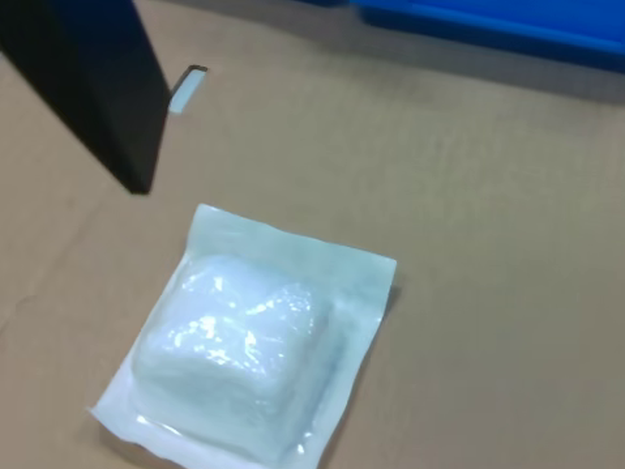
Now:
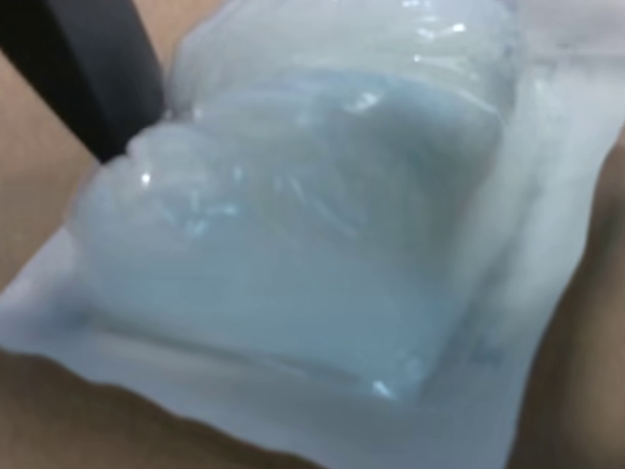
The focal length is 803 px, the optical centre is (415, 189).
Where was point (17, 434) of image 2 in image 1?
[113, 451]
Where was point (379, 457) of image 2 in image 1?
[249, 457]
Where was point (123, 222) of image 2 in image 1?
[147, 377]
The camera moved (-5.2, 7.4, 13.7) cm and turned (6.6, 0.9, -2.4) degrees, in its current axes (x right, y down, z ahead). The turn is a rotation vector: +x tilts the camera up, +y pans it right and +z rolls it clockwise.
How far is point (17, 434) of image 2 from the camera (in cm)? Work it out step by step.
In image 1: (113, 451)
Lens distortion: small
Without the rotation = (113, 451) rotated by (-6.6, -0.9, 2.4) degrees = (71, 546)
Disparity in y = 546 - 434 = 112 px
Pixels from centre = 546 - 189 = 357 px
Depth = (focal length * move down - pixels from centre * move ahead) / disparity = (803 * 7.4 - 357 * 13.7) / 112 = (5942.2 - 4890.9) / 112 = 1051.3 / 112 = 9.4 cm
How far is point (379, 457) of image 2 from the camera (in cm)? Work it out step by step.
In image 1: (249, 457)
Lens distortion: small
Without the rotation = (249, 457) rotated by (-6.6, -0.9, 2.4) degrees = (214, 558)
Disparity in x = 214 - 379 = -165 px
Pixels from centre = 214 - 415 = -201 px
Depth = (focal length * move right - pixels from centre * move ahead) / disparity = (803 * (-5.2) - (-201) * 13.7) / (-165) = (-4175.6 - (-2753.7)) / (-165) = -1421.9 / (-165) = 8.6 cm
